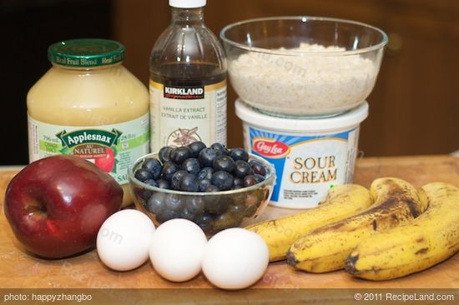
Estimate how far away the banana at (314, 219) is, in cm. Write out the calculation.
Edges: (265, 243), (370, 195)
True span ~ 9.3 cm
Span in pixels = sqrt((370 - 265)**2 + (243 - 195)**2) = 115 px
Focal length ~ 1000 px
Depth = focal length * true span / span in pixels = 1000 * 9.3 / 115 = 80.9 cm
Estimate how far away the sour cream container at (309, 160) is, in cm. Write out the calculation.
Edges: (235, 112), (368, 112)
True span ~ 11.8 cm
Span in pixels = 368 - 235 = 133 px
Depth = focal length * true span / span in pixels = 1000 * 11.8 / 133 = 88.7 cm
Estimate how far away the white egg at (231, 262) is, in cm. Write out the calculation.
Edges: (202, 258), (269, 258)
True span ~ 4.9 cm
Span in pixels = 269 - 202 = 67 px
Depth = focal length * true span / span in pixels = 1000 * 4.9 / 67 = 73.1 cm
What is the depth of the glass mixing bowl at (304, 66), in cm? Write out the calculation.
Edges: (220, 36), (388, 38)
True span ~ 14.6 cm
Span in pixels = sqrt((388 - 220)**2 + (38 - 36)**2) = 168 px
Depth = focal length * true span / span in pixels = 1000 * 14.6 / 168 = 86.9 cm
